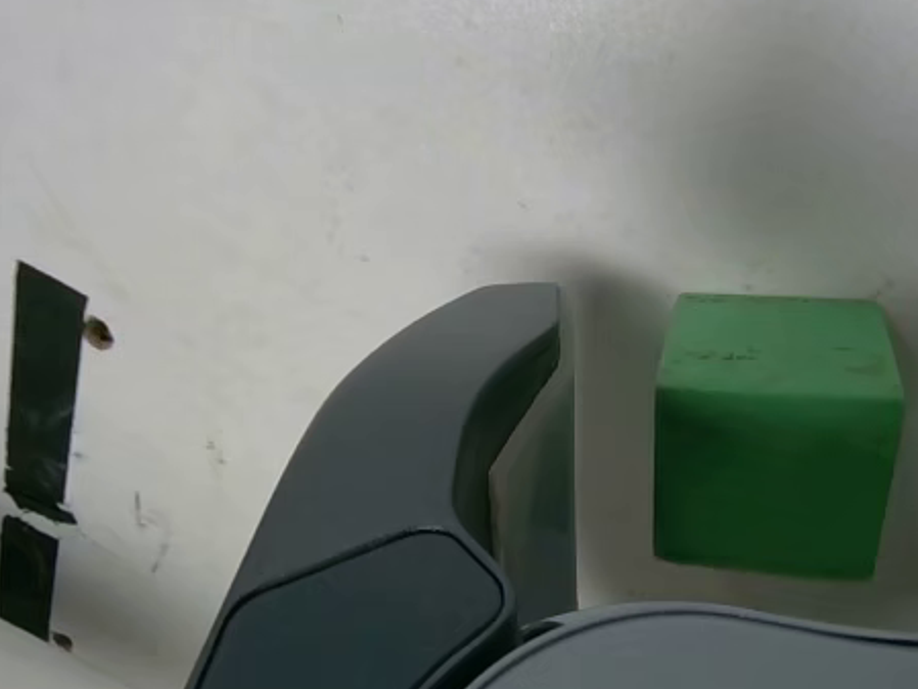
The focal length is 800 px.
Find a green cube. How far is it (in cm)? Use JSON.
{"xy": [782, 434], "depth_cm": 11.7}
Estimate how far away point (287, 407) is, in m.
0.20
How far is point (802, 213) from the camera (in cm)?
15.3
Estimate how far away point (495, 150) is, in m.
0.16
